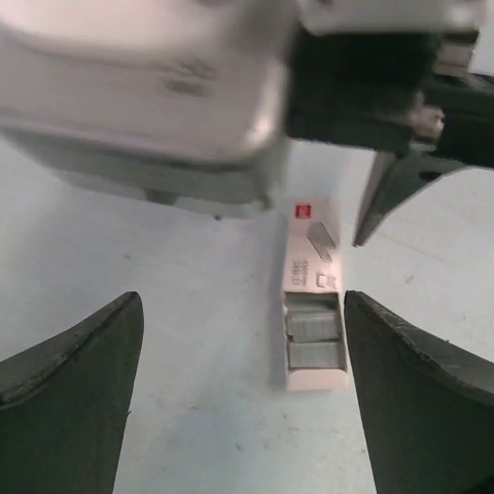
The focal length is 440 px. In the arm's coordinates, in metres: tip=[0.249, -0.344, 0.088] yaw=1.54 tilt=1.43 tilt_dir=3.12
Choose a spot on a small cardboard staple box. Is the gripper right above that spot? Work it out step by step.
Small cardboard staple box: pixel (317, 367)
Going straight down, the gripper lands at: (257, 370)
Error right in the picture ≈ 0.029 m
Error up in the picture ≈ -0.001 m
Picture right, in the arm's axes = (cos(yaw), sin(yaw)) = (cos(1.54), sin(1.54)) = (0.031, 1.000)
Picture up, in the arm's axes = (-sin(yaw), cos(yaw)) = (-1.000, 0.031)
Move = error right × picture right + error up × picture up = 0.029 × (0.031, 1.000) + (-0.001) × (-1.000, 0.031) = (0.002, 0.029) m
Target = tip + move = (0.249, -0.344) + (0.002, 0.029) = (0.251, -0.315) m
Distance to move = √(0.002² + 0.029²) = 0.029 m
Lined up (within 0.02 m)? 0.029 ≥ 0.02, so no
